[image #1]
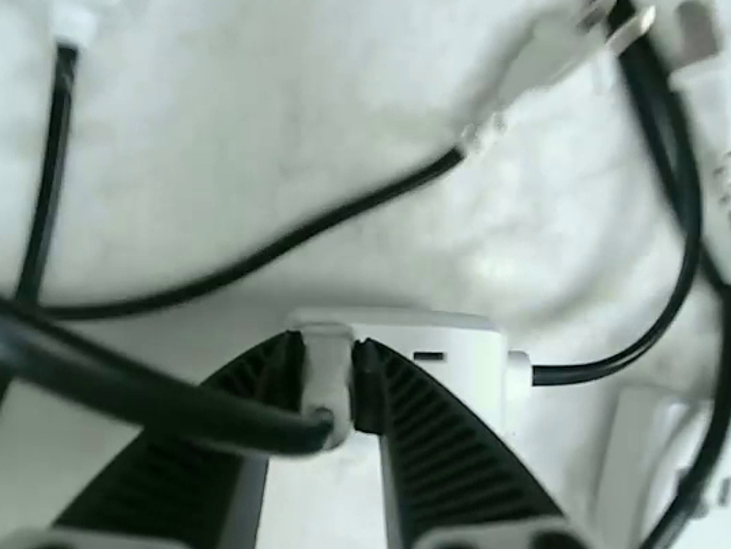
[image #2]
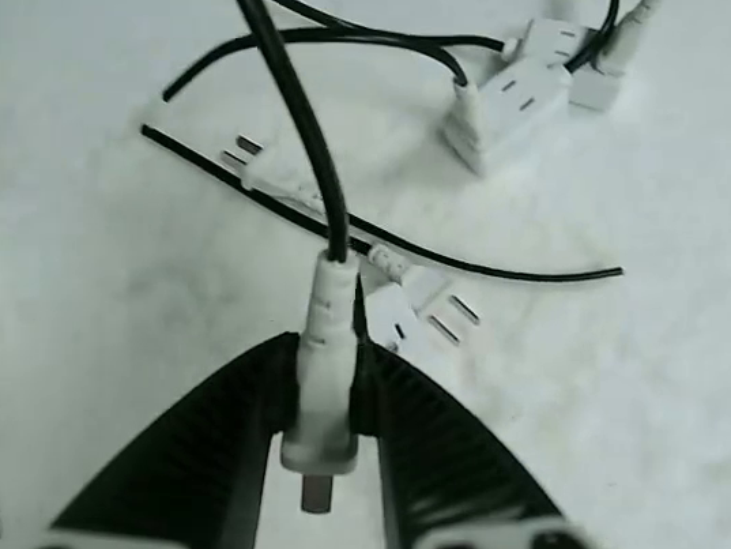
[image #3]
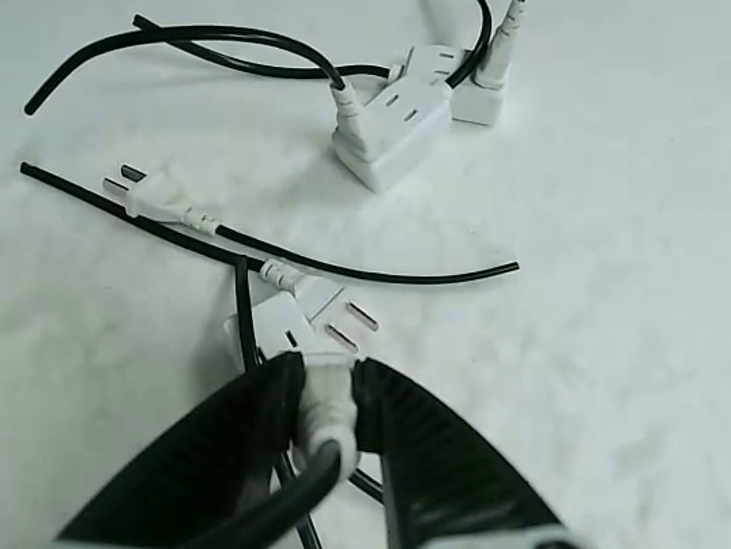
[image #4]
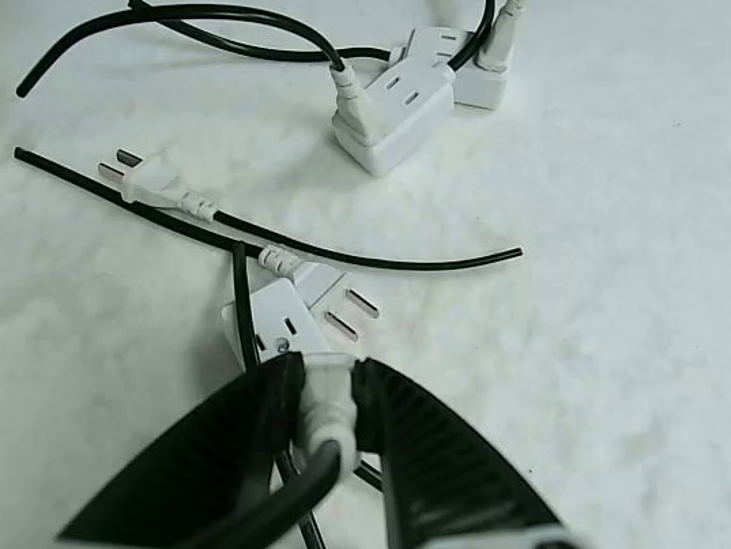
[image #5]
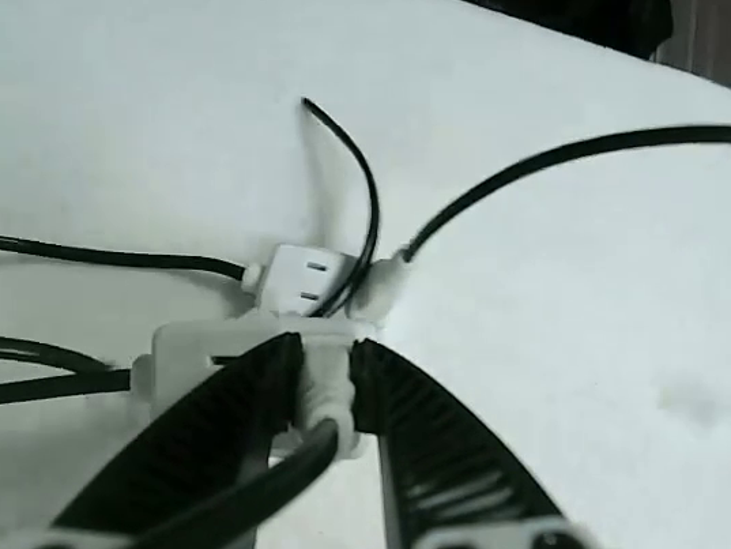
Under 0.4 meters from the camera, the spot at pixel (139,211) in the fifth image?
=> Yep.
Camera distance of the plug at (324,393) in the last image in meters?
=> Approximately 0.125 meters.
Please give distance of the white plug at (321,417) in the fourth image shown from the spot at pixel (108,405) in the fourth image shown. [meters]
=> Approximately 0.132 meters.
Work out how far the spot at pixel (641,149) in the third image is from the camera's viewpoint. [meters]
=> Approximately 0.287 meters.
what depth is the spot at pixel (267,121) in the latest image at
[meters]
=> Approximately 0.272 meters.
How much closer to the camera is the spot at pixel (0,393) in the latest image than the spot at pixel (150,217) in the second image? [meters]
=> 0.138 meters.
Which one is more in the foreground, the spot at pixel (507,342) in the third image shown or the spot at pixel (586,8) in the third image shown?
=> The spot at pixel (507,342) in the third image shown.
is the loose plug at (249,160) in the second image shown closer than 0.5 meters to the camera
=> Yep.
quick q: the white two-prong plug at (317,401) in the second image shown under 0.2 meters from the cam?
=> Yep.
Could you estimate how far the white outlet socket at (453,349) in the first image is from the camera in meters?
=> Approximately 0.143 meters.
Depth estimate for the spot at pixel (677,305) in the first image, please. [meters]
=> Approximately 0.168 meters.
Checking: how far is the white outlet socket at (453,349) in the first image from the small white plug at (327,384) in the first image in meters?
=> Approximately 0.035 meters.
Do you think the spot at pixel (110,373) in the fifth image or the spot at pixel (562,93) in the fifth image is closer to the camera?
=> The spot at pixel (110,373) in the fifth image.
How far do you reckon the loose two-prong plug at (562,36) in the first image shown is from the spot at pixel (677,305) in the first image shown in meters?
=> Approximately 0.079 meters.
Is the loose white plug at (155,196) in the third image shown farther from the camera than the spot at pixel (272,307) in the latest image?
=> Yep.
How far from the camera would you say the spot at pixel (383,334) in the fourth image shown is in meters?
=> Approximately 0.234 meters.
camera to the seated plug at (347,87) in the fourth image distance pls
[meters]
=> Approximately 0.230 meters.
